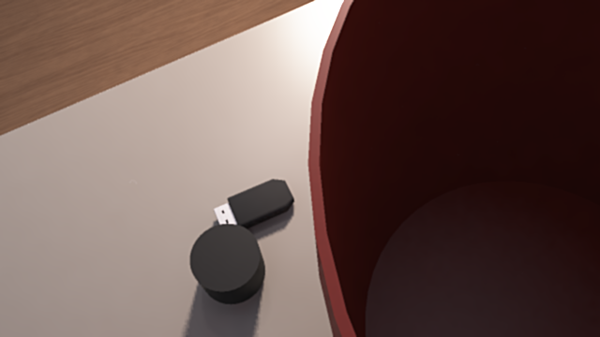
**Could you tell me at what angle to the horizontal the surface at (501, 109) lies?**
approx. 81°

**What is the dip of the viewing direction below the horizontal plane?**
approx. 61°

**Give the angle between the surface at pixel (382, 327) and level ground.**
approx. 0°

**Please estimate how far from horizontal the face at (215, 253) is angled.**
approx. 0°

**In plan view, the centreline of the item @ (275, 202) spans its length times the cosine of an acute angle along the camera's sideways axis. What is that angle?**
approx. 25°

